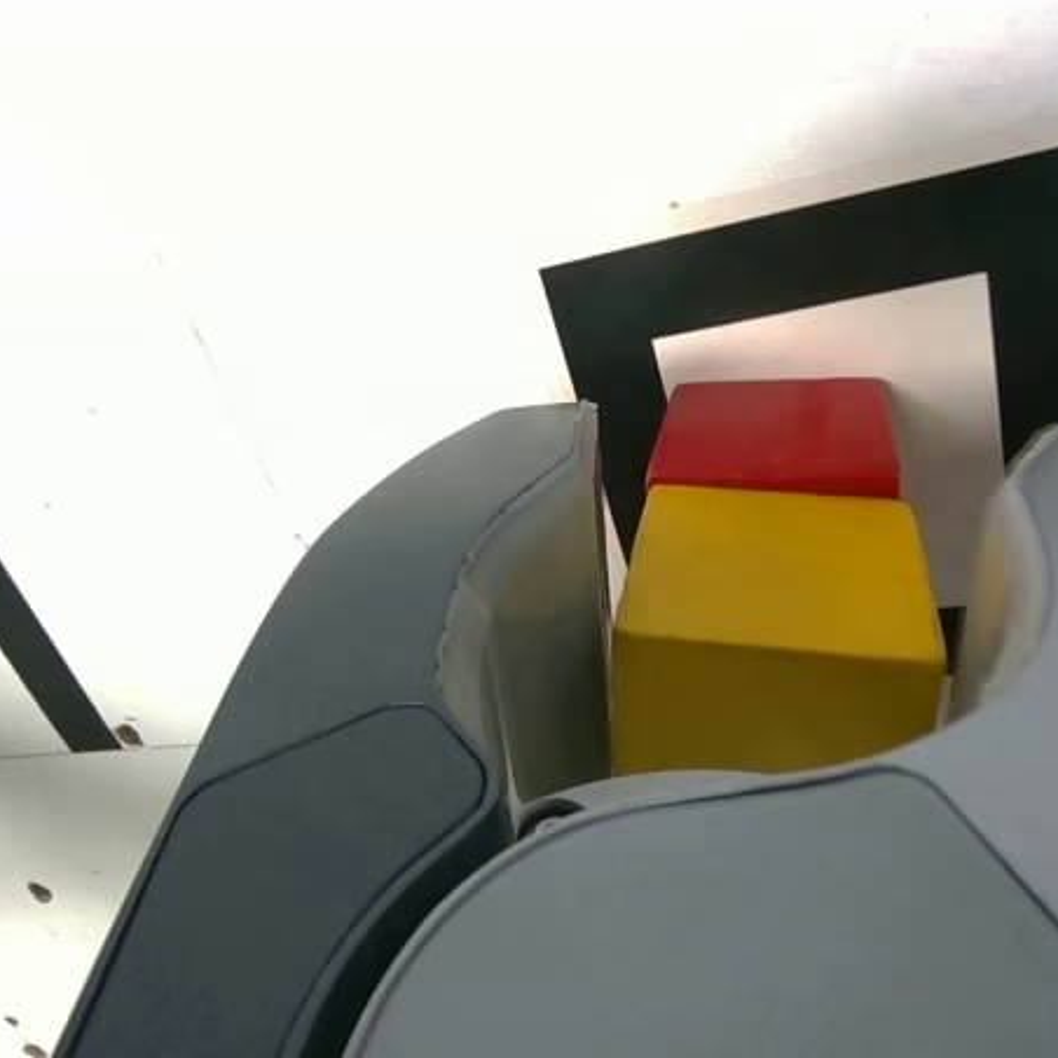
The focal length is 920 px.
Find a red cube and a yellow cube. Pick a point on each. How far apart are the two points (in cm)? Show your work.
Red cube: at (782, 436), depth: about 15.4 cm
Yellow cube: at (775, 630), depth: about 11.7 cm
Offset in the image plane: about 2.9 cm
Depth offset = 15.4 - 11.7 = 3.7 cm
Straight-line distance = sqrt(offset in the image plane^2 + depth offset^2) = sqrt(2.9^2 + 3.7^2) = 4.7 cm
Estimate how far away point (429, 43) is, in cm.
16.2
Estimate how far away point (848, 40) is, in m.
0.148
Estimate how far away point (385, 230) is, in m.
0.180
